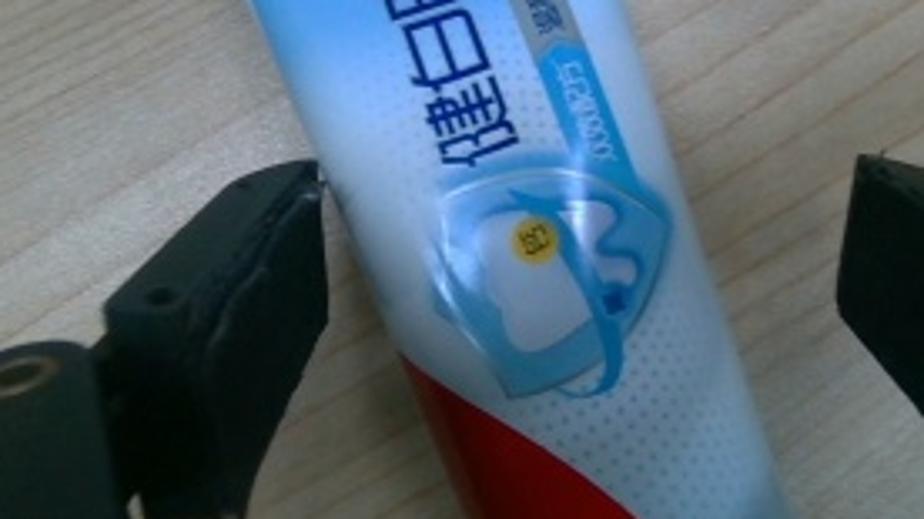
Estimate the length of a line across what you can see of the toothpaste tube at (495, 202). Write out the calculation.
Real span ≈ 4.3 cm
Edges: (359, 244), (666, 150)
Span in the image = √((666 − 359)² + (244 − 150)²) = 321 px
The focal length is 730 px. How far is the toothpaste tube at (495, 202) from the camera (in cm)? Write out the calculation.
Depth = focal length × real span ÷ span in the image = 730 × 4.3 ÷ 321 = 9.8 cm
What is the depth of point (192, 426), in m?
0.064
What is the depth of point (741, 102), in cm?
11.6
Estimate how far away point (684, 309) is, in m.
0.093
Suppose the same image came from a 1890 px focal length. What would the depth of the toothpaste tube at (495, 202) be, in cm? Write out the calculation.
Depth = focal length × real span ÷ span in the image = 1890 × 4.3 ÷ 321 = 25.3 cm
